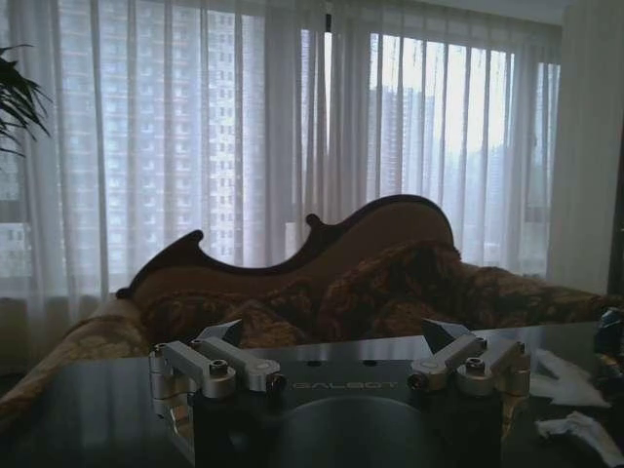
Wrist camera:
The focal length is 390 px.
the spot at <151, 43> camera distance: 214.0 centimetres
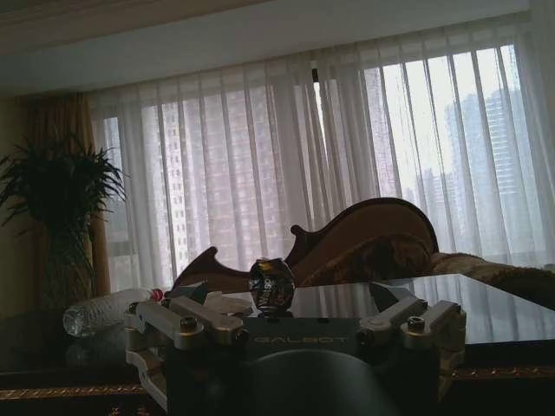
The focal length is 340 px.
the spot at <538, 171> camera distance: 246.2 centimetres
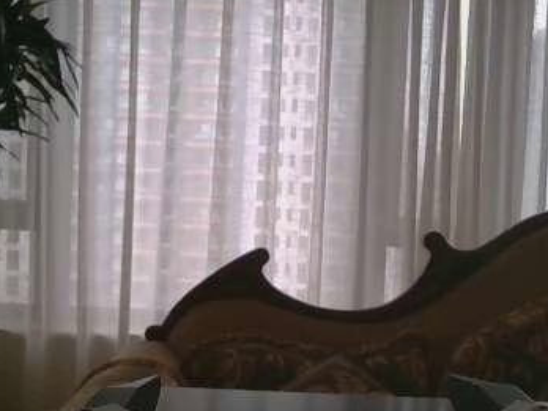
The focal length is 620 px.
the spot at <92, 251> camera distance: 248.1 centimetres
